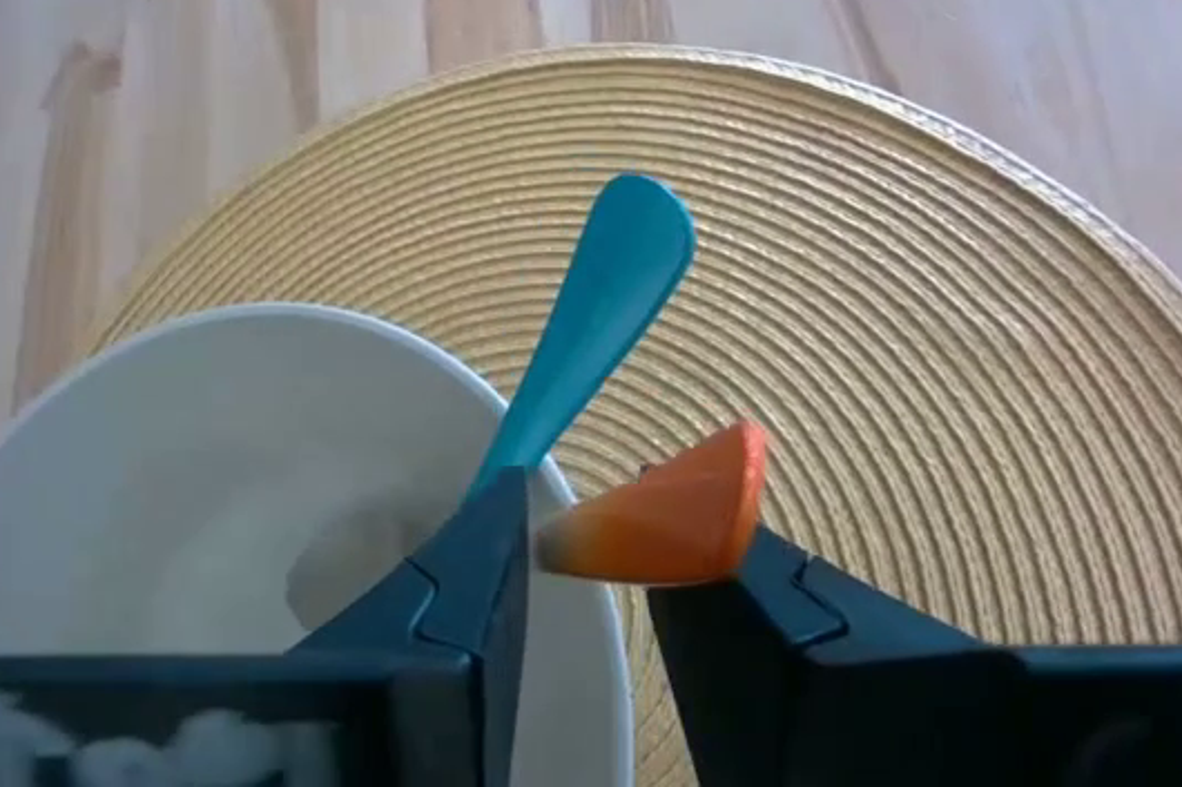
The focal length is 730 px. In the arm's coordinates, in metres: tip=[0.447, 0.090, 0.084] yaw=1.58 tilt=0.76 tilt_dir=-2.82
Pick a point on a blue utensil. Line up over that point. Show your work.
Blue utensil: at (587, 319)
Where the gripper would land: (600, 504)
Offset right in the picture ≈ -0.001 m
Offset up in the picture ≈ 0.029 m
Picture right, in the arm's axes = (cos(yaw), sin(yaw)) = (cos(1.58), sin(1.58)) = (-0.009, 1.000)
Picture up, in the arm's axes = (-sin(yaw), cos(yaw)) = (-1.000, -0.009)
Move = offset right × picture right + offset up × picture up = -0.001 × (-0.009, 1.000) + 0.029 × (-1.000, -0.009) = (-0.029, -0.001) m
Target = tip + move = (0.447, 0.090) + (-0.029, -0.001) = (0.418, 0.089) m
Distance to move = √((-0.029)² + (-0.001)²) = 0.029 m
Lined up before the move (within 0.02 m)? 0.029 ≥ 0.02, so no
